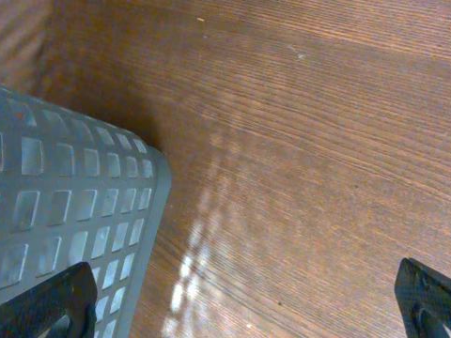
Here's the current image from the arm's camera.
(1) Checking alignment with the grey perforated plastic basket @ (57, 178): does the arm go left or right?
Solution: Left.
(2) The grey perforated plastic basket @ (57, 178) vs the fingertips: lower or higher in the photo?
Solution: Higher.
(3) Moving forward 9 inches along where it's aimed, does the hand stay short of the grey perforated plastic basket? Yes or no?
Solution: No.
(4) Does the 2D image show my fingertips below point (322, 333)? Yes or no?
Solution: No.
